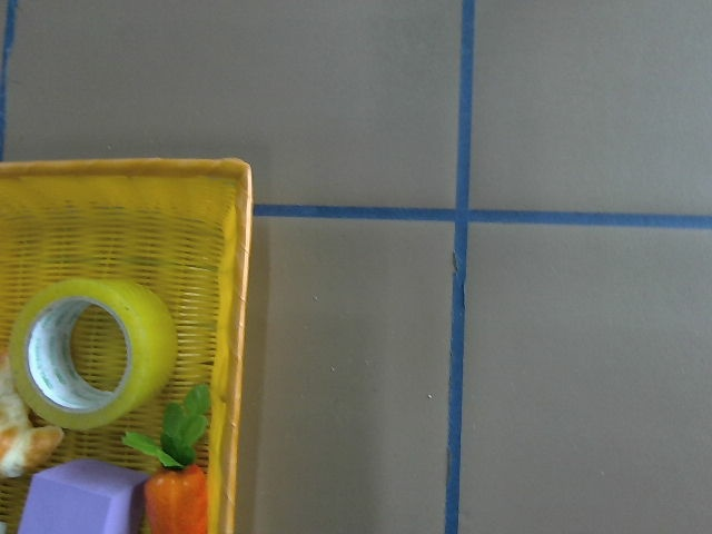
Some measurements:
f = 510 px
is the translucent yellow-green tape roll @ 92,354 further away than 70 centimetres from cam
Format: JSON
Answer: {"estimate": false}
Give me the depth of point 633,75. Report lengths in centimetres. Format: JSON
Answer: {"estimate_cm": 40}
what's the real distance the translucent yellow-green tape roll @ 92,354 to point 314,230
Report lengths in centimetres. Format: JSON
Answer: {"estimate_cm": 21}
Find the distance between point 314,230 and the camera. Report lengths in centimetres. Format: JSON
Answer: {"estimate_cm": 42}
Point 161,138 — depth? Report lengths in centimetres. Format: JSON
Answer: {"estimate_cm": 44}
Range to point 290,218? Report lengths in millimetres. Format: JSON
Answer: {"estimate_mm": 418}
